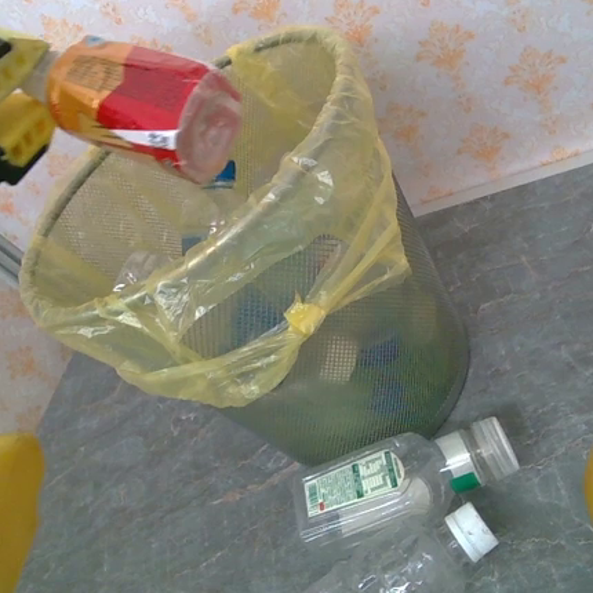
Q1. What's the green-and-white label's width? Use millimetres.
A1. 27 mm

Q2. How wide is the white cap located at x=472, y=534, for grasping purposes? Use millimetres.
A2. 21 mm

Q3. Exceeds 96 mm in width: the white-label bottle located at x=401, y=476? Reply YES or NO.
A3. NO

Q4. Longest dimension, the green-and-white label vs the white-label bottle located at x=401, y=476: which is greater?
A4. the white-label bottle

